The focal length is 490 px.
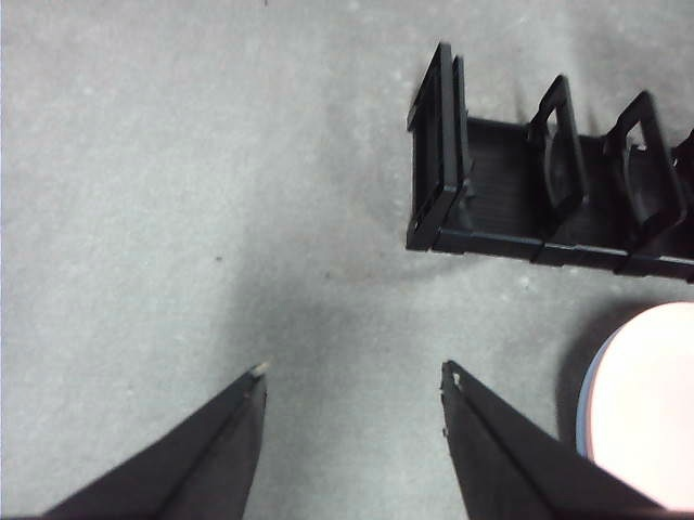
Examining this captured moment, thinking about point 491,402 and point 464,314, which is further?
point 464,314

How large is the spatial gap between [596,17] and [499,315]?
36.2cm

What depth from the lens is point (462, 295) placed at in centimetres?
34.6

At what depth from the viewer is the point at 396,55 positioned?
0.435 m

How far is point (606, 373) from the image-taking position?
0.314 m

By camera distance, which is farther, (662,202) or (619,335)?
(662,202)

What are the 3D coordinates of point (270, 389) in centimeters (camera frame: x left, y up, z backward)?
(5.1, -7.8, -29.6)

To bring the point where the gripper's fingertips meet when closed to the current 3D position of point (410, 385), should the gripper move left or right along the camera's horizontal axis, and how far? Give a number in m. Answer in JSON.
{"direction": "right", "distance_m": 0.034}

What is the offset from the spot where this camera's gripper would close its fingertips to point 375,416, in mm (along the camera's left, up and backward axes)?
(-11, -66, -178)

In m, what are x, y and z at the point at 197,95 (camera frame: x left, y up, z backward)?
(0.120, 0.126, -0.378)

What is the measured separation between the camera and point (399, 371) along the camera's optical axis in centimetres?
31.5

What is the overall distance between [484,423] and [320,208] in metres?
0.278

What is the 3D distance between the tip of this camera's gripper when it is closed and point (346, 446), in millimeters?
186

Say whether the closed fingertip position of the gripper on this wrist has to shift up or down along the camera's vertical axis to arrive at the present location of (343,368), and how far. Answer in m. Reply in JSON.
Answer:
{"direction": "down", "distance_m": 0.039}

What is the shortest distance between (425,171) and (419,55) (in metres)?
0.150

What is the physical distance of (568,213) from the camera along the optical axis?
318mm

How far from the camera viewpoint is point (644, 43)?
50.3 cm

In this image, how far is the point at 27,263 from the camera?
11.92 inches

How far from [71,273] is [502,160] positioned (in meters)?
0.319

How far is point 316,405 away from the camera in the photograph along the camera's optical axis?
0.974 feet

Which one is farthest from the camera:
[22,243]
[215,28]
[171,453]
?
[215,28]

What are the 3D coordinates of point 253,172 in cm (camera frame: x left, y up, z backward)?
(7.4, 6.4, -35.8)

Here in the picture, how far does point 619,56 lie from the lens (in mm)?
488

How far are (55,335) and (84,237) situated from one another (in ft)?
0.211

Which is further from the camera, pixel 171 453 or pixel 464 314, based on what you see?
pixel 464 314

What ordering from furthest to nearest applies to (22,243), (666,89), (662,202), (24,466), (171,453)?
(666,89) → (662,202) → (22,243) → (24,466) → (171,453)

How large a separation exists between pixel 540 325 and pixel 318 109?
0.771ft
